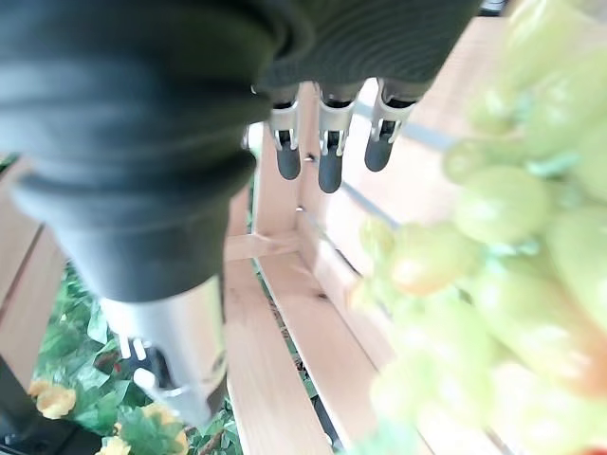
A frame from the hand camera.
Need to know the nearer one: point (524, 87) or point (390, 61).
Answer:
Point (390, 61) is closer.
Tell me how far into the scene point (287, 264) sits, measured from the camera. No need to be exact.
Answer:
I'd say 430mm.
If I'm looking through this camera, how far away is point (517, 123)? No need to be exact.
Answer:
Estimated at 105mm.
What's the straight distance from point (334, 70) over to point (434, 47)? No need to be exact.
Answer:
It comes to 23mm.
